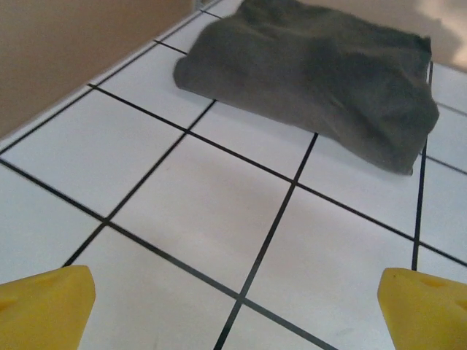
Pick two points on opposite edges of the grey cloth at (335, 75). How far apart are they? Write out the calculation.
Real size ≈ 21.4 cm
Edge pixels: (209, 25), (438, 116)
Apparent size = √((438 - 209)² + (116 - 25)²) = 246 px
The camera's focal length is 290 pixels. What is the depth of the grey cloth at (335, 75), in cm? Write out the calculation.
Depth = focal length × real size / apparent size = 290 × 21.4 / 246 = 25.2 cm
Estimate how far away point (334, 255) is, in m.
0.197
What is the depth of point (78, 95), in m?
0.254
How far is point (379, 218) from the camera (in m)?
0.220
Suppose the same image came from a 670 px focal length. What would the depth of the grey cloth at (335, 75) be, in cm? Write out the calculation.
Depth = focal length × real size / apparent size = 670 × 21.4 / 246 = 58.3 cm
